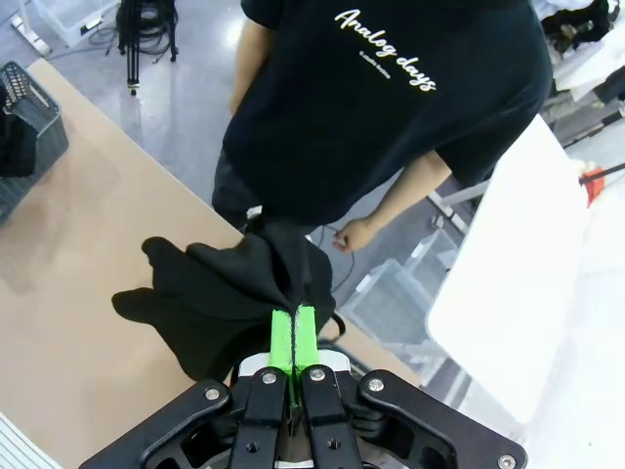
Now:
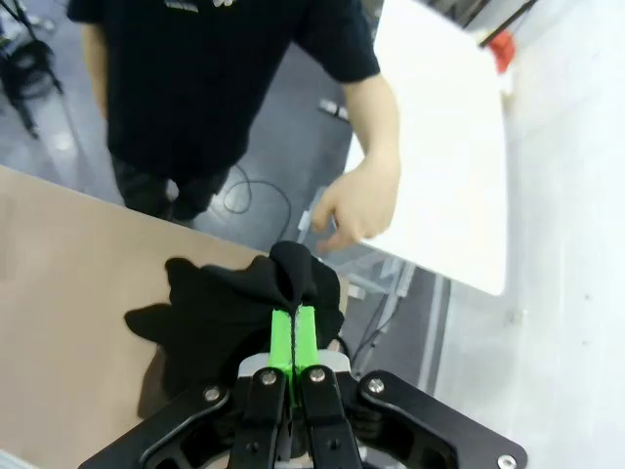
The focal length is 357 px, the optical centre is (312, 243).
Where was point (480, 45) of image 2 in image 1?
[580, 181]
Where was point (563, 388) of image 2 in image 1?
out of view
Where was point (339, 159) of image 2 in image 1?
[412, 235]
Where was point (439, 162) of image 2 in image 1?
[522, 288]
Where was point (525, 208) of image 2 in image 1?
[563, 343]
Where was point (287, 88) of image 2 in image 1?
hidden
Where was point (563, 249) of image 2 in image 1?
[585, 393]
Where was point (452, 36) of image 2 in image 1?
[563, 164]
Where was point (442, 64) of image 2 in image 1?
[549, 191]
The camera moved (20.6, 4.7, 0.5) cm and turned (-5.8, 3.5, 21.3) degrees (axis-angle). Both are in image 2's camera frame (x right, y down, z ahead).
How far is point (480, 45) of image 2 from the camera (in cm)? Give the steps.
Match in image 1: (580, 181)
Lens distortion: too large to triangulate
Depth by eye ≈ 135.7 cm
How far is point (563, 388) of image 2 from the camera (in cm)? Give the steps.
Match in image 1: out of view, so can't triangulate
Depth by eye ≈ 101.8 cm
